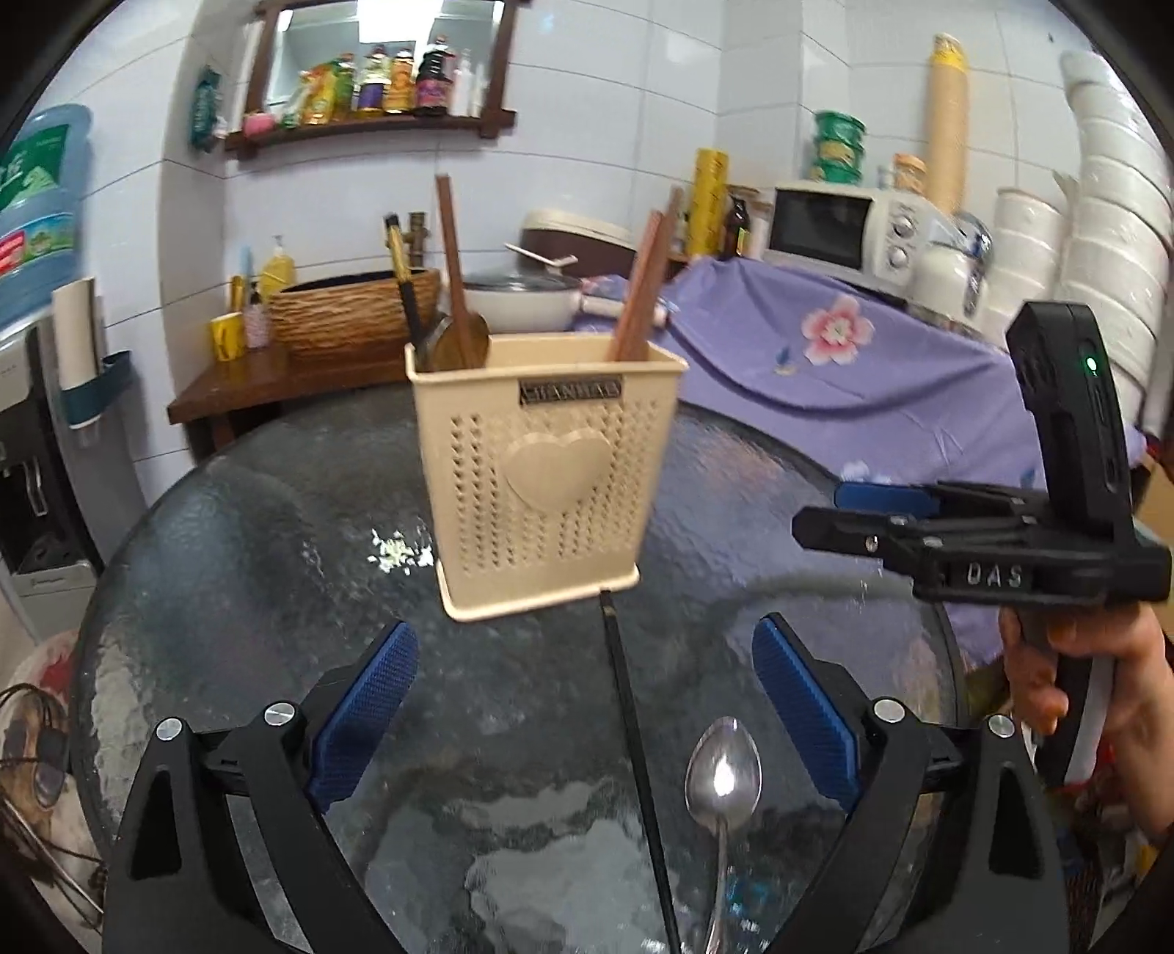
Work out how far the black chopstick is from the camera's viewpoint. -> Depth: 0.209 m.
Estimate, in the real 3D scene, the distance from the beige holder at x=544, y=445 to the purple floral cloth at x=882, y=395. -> It's about 0.718 m.
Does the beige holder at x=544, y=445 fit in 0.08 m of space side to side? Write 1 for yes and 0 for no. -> 0
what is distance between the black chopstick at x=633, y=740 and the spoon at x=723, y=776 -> The distance is about 0.052 m.
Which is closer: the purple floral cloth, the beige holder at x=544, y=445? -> It's the beige holder.
